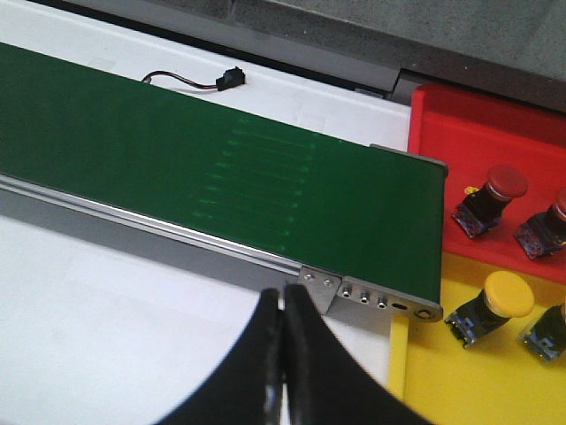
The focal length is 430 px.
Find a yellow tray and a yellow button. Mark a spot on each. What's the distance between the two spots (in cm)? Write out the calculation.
Yellow tray: pixel (490, 382), depth ≈ 37.1 cm
Yellow button: pixel (509, 296), depth ≈ 33.7 cm
Gap in the image plane ≈ 8.1 cm
Depth gap = 37.1 - 33.7 = 3.4 cm
Straight-line distance = √(gap in the image plane² + depth gap²) = √(8.1² + 3.4²) = 8.8 cm
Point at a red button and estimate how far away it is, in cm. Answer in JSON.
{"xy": [506, 179], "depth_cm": 41.0}
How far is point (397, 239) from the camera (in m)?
0.366
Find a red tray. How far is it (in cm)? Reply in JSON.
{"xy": [474, 132], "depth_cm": 56.2}
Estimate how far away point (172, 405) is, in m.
0.334
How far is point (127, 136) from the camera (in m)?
0.399
